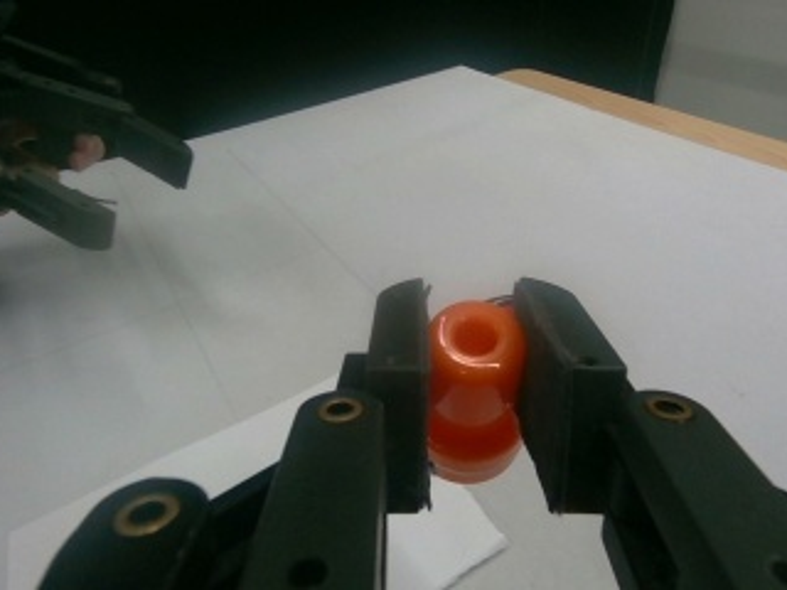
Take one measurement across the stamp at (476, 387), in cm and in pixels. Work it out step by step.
Actual span ≈ 3.4 cm
Edges: (474, 483), (479, 301)
Span in pixels = sqrt((479 - 474)^2 + (483 - 301)^2) = 182 px
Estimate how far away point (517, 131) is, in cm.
45.9
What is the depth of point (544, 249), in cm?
31.8
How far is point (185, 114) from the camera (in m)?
0.573
